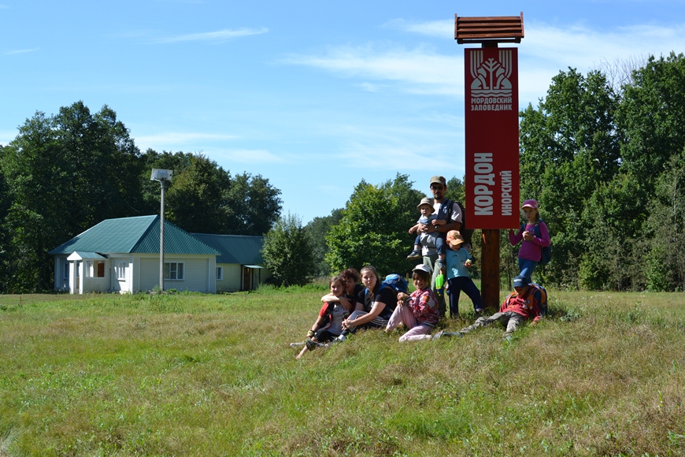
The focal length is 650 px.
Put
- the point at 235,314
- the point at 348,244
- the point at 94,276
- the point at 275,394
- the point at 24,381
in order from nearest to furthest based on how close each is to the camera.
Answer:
the point at 275,394 → the point at 24,381 → the point at 235,314 → the point at 94,276 → the point at 348,244

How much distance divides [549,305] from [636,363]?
363 cm

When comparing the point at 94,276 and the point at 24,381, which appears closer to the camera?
the point at 24,381

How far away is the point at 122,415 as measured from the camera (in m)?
6.26

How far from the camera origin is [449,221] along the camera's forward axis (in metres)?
9.54

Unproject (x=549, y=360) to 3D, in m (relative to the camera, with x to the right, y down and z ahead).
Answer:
(2.01, 1.28, 6.34)

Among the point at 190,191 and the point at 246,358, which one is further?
the point at 190,191

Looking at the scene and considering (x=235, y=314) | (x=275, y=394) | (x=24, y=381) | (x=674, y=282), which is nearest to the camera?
(x=275, y=394)

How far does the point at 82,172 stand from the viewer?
53.4 meters

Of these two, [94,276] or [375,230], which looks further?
[375,230]

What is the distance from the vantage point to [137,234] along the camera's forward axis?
43125 millimetres

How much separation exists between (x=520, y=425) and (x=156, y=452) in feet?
9.67

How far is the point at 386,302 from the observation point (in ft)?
29.8

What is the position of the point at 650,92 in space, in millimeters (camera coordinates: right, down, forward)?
(18275, -8052, 38656)

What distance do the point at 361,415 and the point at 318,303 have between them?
14699mm

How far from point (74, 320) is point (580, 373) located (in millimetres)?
13721

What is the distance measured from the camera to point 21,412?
676cm

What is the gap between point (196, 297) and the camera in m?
30.0

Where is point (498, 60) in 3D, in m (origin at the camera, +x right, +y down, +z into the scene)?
(2.34, -2.53, 9.81)

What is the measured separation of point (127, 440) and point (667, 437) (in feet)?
14.0

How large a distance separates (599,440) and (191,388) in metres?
4.63

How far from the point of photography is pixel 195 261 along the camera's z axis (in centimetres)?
4462

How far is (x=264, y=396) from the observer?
21.9ft
